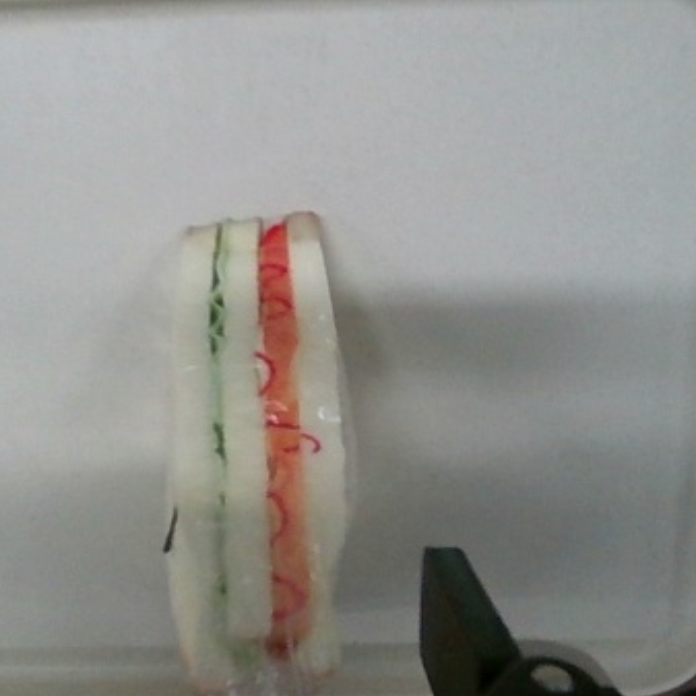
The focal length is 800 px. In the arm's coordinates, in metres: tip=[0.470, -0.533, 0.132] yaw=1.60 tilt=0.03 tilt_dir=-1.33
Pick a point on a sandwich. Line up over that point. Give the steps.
Sandwich: pixel (259, 478)
Going straight down, the gripper lands at: (213, 454)
Error right in the image ~ 0.012 m
Error up in the image ~ -0.006 m
Image right, in the arm's axes = (cos(yaw), sin(yaw)) = (cos(1.60), sin(1.60)) = (-0.029, 1.000)
Image up, in the arm's axes = (-sin(yaw), cos(yaw)) = (-1.000, -0.029)
Move = error right * image right + error up * image up = 0.012 * (-0.029, 1.000) + (-0.006) * (-1.000, -0.029) = (0.006, 0.012) m
Target = tip + move = (0.470, -0.533) + (0.006, 0.012) = (0.476, -0.521) m
Length of the move = sqrt(0.006**2 + 0.012**2) = 0.013 m
Lined up already (within 0.02 m)? 0.013 < 0.02, so yes
